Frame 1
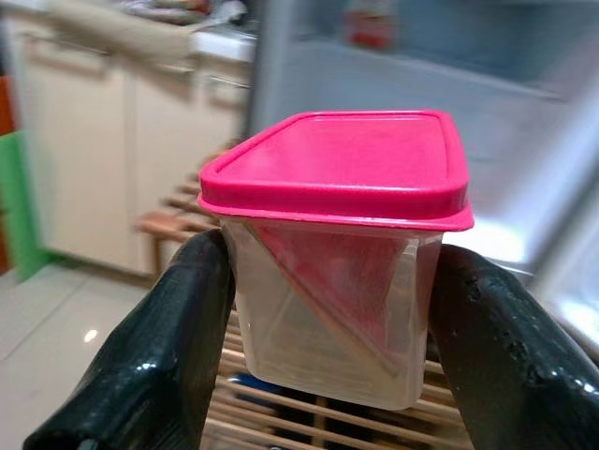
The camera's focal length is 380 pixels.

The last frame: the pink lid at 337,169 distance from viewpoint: 9 cm
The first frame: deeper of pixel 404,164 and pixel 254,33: pixel 254,33
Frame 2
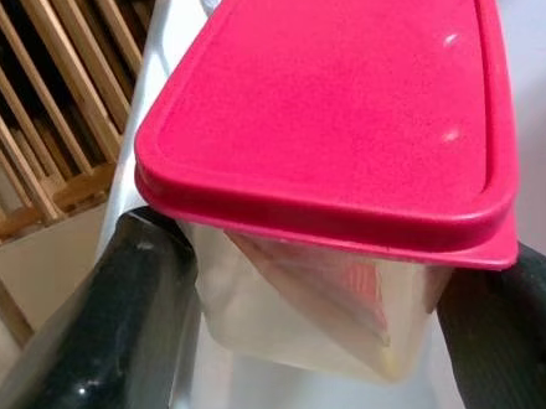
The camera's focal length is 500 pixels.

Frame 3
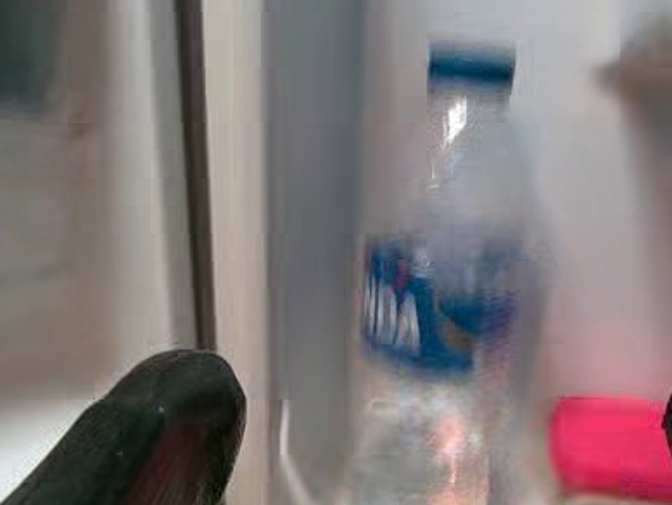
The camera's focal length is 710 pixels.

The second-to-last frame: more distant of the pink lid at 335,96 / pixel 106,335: the pink lid at 335,96
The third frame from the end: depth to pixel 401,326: 9 cm
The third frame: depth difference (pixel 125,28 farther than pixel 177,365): 23 cm
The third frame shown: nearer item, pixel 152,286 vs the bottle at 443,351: the bottle at 443,351
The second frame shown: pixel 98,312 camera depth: 6 cm
